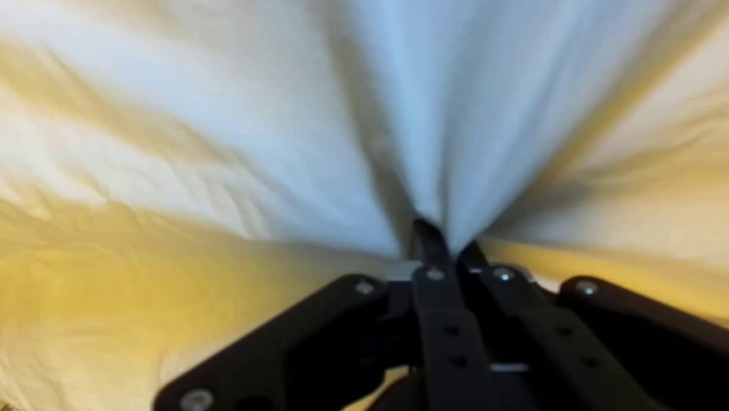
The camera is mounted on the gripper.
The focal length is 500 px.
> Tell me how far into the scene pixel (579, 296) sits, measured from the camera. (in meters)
About 0.119 m
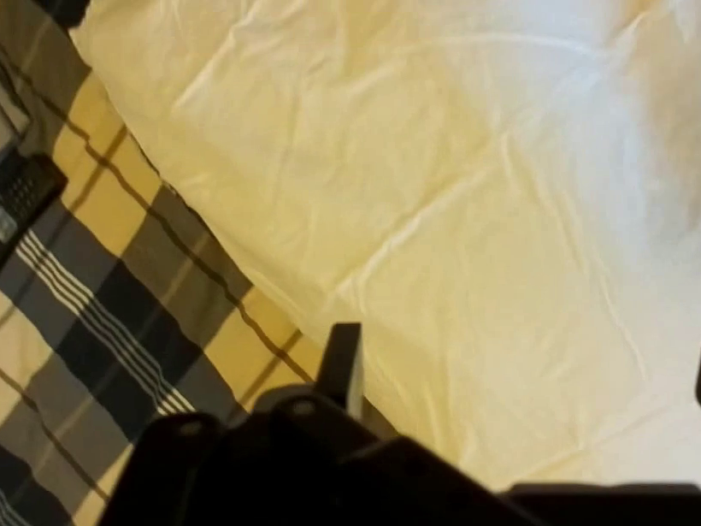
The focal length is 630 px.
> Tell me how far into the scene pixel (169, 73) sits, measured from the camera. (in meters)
About 0.467 m
